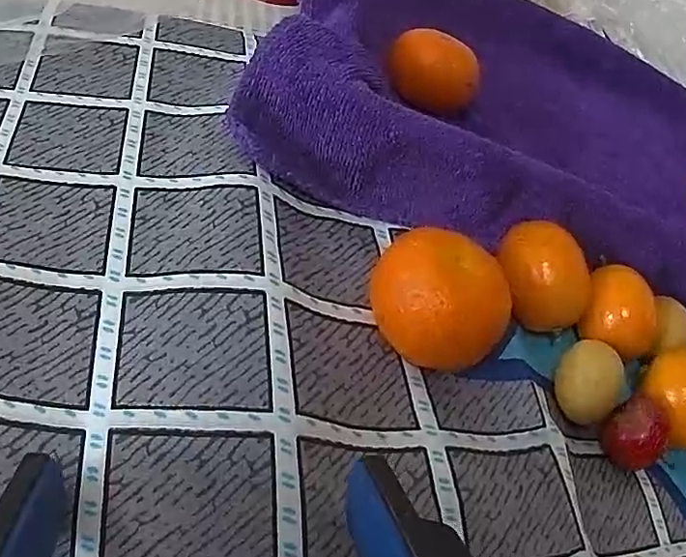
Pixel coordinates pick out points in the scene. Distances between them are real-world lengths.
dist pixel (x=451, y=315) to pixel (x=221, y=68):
13.8 cm
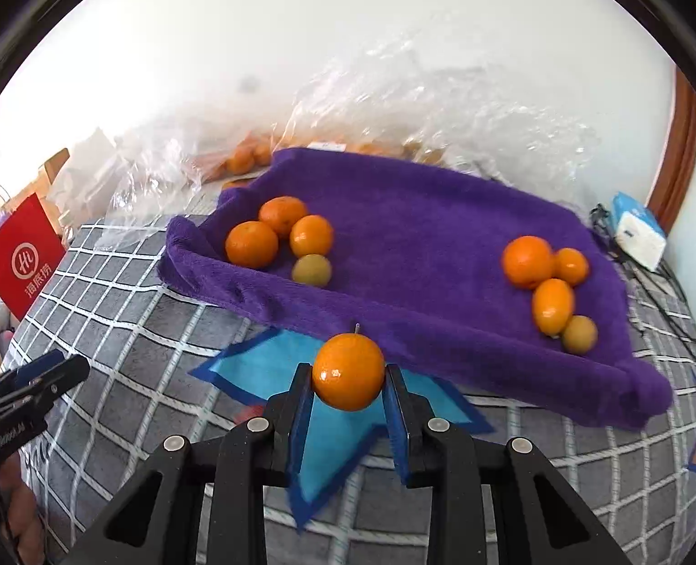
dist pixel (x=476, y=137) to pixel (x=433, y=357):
30.5 cm
